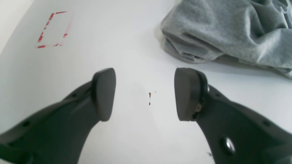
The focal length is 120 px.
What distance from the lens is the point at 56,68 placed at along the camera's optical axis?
0.916 feet

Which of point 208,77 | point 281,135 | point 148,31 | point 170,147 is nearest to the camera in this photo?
point 281,135

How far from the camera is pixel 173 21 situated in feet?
0.753

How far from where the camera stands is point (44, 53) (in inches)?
12.24

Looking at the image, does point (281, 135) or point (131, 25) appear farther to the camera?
point (131, 25)

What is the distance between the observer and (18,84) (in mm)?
272

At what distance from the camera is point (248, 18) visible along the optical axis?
0.198m

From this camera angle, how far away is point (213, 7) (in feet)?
0.723

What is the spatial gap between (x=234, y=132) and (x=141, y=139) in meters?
0.153

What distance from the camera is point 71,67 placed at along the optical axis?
0.900 feet

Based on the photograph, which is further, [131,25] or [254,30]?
[131,25]

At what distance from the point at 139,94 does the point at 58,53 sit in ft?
0.779

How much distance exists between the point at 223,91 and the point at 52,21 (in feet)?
1.644

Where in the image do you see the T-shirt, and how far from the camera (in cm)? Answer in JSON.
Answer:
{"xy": [228, 29], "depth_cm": 20.6}

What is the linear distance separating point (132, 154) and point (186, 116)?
13.6 centimetres

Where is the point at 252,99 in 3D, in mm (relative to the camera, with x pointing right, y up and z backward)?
(169, -27, -198)

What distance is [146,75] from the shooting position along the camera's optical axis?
24.5 centimetres

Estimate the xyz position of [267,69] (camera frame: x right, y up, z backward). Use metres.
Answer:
(0.214, 0.024, -0.219)
